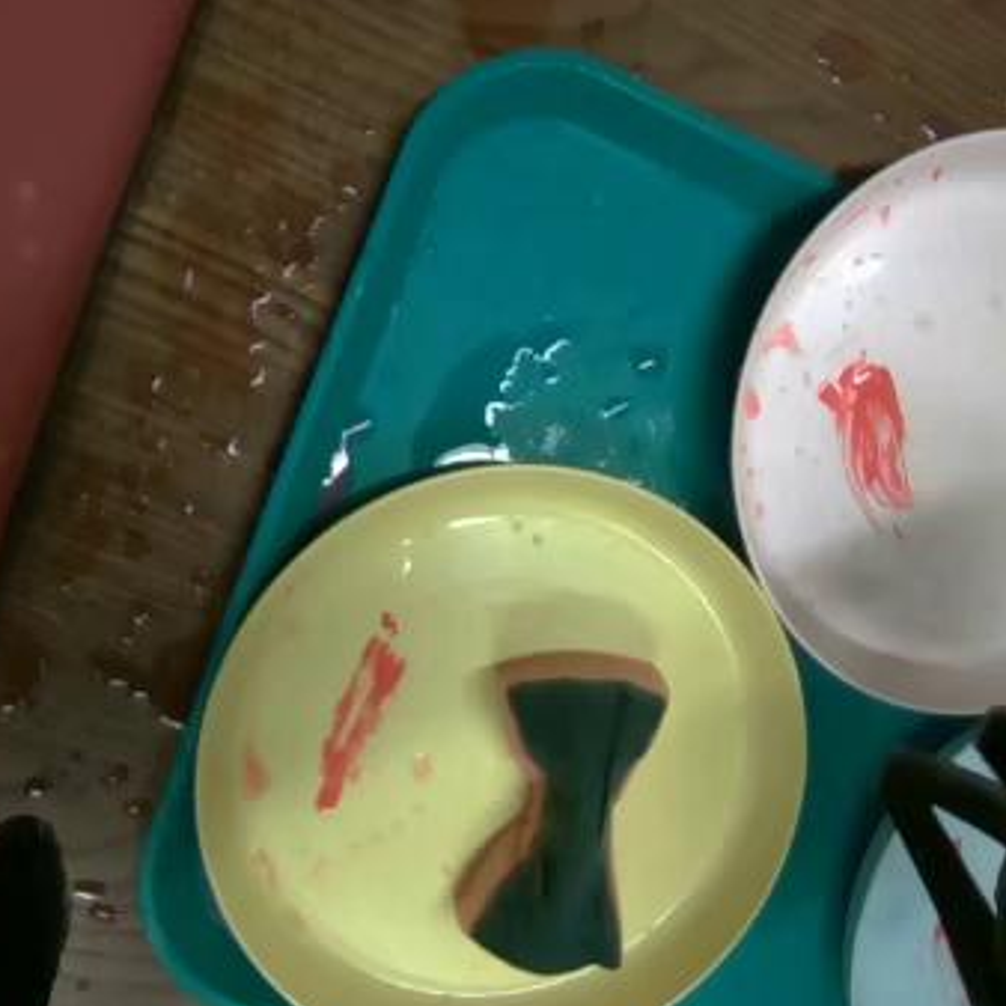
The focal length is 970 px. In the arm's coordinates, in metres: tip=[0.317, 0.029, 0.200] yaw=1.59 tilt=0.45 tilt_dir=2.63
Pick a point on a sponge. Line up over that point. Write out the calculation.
Sponge: at (537, 900)
Going straight down, the gripper lands at: (368, 595)
Error right in the image ≈ 0.047 m
Error up in the image ≈ -0.089 m
Image right, in the arm's axes = (cos(yaw), sin(yaw)) = (cos(1.59), sin(1.59)) = (-0.019, 1.000)
Image up, in the arm's axes = (-sin(yaw), cos(yaw)) = (-1.000, -0.019)
Move = error right * image right + error up * image up = 0.047 * (-0.019, 1.000) + (-0.089) * (-1.000, -0.019) = (0.088, 0.049) m
New position = tip + move = (0.317, 0.029) + (0.088, 0.049) = (0.405, 0.078) m
Length of the move = sqrt(0.088^2 + 0.049^2) = 0.101 m
Lined up to begin with (within 0.02 m)? 0.101 >= 0.02, so no
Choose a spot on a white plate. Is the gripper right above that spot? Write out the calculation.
White plate: at (998, 391)
Going straight down, the gripper lands at: (368, 595)
Error right in the image ≈ 0.211 m
Error up in the image ≈ 0.067 m
Image right, in the arm's axes = (cos(yaw), sin(yaw)) = (cos(1.59), sin(1.59)) = (-0.019, 1.000)
Image up, in the arm's axes = (-sin(yaw), cos(yaw)) = (-1.000, -0.019)
Move = error right * image right + error up * image up = 0.211 * (-0.019, 1.000) + 0.067 * (-1.000, -0.019) = (-0.071, 0.210) m
New position = tip + move = (0.317, 0.029) + (-0.071, 0.210) = (0.246, 0.239) m
Length of the move = sqrt((-0.071)^2 + 0.210^2) = 0.222 m
Lined up (within 0.02 m)? 0.222 >= 0.02, so no
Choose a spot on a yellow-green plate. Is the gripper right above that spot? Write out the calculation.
Yellow-green plate: at (510, 561)
Going straight down, the gripper lands at: (368, 595)
Error right in the image ≈ 0.044 m
Error up in the image ≈ 0.010 m
Image right, in the arm's axes = (cos(yaw), sin(yaw)) = (cos(1.59), sin(1.59)) = (-0.019, 1.000)
Image up, in the arm's axes = (-sin(yaw), cos(yaw)) = (-1.000, -0.019)
Move = error right * image right + error up * image up = 0.044 * (-0.019, 1.000) + 0.010 * (-1.000, -0.019) = (-0.011, 0.044) m
New position = tip + move = (0.317, 0.029) + (-0.011, 0.044) = (0.306, 0.073) m
Length of the move = sqrt((-0.011)^2 + 0.044^2) = 0.045 m
Lined up (within 0.02 m)? 0.045 >= 0.02, so no
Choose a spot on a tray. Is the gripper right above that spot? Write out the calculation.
Tray: at (587, 224)
Going straight down, the gripper lands at: (368, 595)
Error right in the image ≈ 0.067 m
Error up in the image ≈ 0.115 m
Image right, in the arm's axes = (cos(yaw), sin(yaw)) = (cos(1.59), sin(1.59)) = (-0.019, 1.000)
Image up, in the arm's axes = (-sin(yaw), cos(yaw)) = (-1.000, -0.019)
Move = error right * image right + error up * image up = 0.067 * (-0.019, 1.000) + 0.115 * (-1.000, -0.019) = (-0.116, 0.065) m
New position = tip + move = (0.317, 0.029) + (-0.116, 0.065) = (0.201, 0.094) m
Length of the move = sqrt((-0.116)^2 + 0.065^2) = 0.133 m
Lined up (within 0.02 m)? 0.133 >= 0.02, so no
